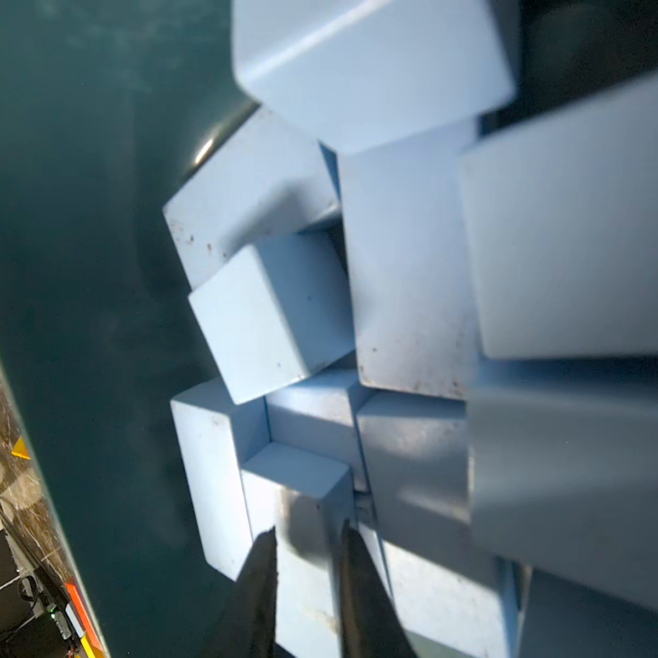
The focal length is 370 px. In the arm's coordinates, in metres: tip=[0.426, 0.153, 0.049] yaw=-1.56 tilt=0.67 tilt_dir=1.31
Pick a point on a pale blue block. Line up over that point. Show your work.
Pale blue block: at (370, 72)
Where the gripper would land: (308, 544)
Error right in the picture ≈ 0.019 m
Error up in the picture ≈ 0.093 m
Picture right, in the arm's axes = (cos(yaw), sin(yaw)) = (cos(-1.56), sin(-1.56)) = (0.011, -1.000)
Picture up, in the arm's axes = (-sin(yaw), cos(yaw)) = (1.000, 0.011)
Move = error right × picture right + error up × picture up = 0.019 × (0.011, -1.000) + 0.093 × (1.000, 0.011) = (0.093, -0.018) m
Goal = tip + move = (0.426, 0.153) + (0.093, -0.018) = (0.519, 0.135) m
Length of the move = √(0.093² + (-0.018)²) = 0.095 m
Lined up before moving (within 0.02 m)? 0.095 ≥ 0.02, so no
